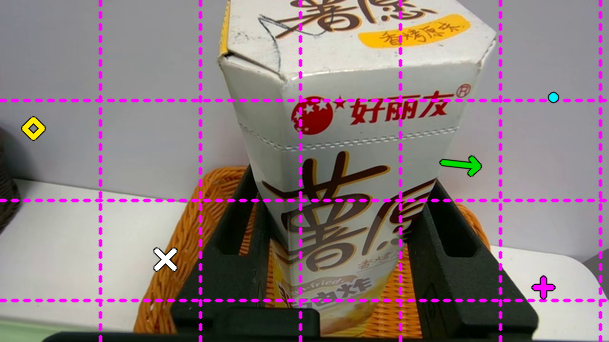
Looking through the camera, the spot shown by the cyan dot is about 26 cm away.
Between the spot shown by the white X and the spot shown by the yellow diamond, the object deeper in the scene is the spot shown by the yellow diamond.
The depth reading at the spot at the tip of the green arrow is 32 cm.
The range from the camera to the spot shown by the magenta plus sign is 37 cm.
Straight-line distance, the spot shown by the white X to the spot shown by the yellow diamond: 24 cm.
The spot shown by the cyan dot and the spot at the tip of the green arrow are 9 cm apart.
